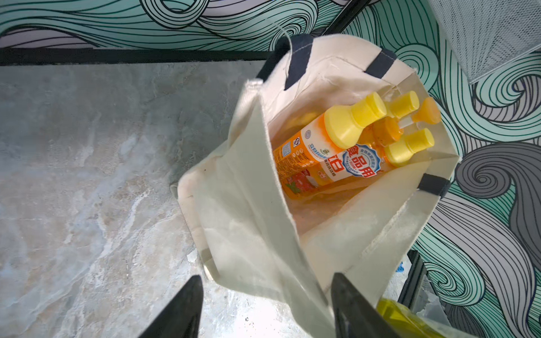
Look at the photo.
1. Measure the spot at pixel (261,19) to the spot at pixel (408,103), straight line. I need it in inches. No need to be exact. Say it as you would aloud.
Fifteen inches
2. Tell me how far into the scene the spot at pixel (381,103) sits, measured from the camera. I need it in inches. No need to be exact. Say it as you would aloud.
Eight inches
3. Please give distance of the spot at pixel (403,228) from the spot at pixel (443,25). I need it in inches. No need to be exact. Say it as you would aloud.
Eighteen inches
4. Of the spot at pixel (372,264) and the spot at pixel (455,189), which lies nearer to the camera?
The spot at pixel (372,264)
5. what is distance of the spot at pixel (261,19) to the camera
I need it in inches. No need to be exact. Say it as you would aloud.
Seventeen inches
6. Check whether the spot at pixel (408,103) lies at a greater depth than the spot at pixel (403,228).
Yes
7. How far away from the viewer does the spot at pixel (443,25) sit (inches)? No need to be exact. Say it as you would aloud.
Sixteen inches
